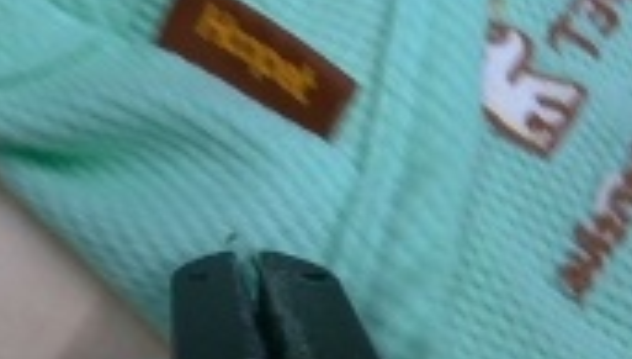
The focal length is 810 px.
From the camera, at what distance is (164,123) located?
3.84 inches

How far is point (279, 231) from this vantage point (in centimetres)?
9.7

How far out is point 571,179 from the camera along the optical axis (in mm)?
121

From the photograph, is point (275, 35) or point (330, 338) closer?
point (330, 338)

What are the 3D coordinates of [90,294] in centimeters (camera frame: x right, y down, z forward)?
(-3.3, 1.7, 11.5)

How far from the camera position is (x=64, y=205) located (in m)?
0.113

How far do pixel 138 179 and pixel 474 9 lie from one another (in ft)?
0.202

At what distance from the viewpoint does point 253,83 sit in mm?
111

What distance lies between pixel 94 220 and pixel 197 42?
0.034m

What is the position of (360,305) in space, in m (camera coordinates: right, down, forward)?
(0.005, 0.015, 0.098)

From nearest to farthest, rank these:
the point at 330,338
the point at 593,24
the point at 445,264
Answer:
1. the point at 330,338
2. the point at 445,264
3. the point at 593,24

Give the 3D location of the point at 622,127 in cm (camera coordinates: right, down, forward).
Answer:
(5.0, -0.8, 14.5)

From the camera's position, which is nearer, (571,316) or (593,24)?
(571,316)

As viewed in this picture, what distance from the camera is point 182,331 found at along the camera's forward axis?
81mm

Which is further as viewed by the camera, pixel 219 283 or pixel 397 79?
pixel 397 79

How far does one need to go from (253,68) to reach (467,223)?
3.7 centimetres

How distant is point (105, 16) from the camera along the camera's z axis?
123 millimetres

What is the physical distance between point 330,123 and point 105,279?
1.51 inches

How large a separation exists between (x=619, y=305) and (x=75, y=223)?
75 millimetres

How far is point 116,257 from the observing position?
0.099 meters

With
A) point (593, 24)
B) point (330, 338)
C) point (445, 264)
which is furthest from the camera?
point (593, 24)

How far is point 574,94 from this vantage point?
145 mm
